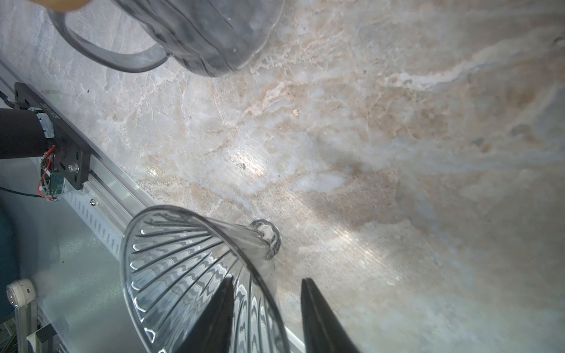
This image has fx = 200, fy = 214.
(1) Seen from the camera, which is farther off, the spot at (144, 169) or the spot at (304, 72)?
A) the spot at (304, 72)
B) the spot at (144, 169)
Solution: B
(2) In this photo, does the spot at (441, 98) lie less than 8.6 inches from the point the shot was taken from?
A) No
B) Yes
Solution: B
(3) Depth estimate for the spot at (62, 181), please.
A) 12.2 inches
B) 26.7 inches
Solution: A
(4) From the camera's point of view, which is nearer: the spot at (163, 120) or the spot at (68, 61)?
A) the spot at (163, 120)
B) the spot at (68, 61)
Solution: A
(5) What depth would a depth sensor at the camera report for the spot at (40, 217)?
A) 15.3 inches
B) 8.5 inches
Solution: A
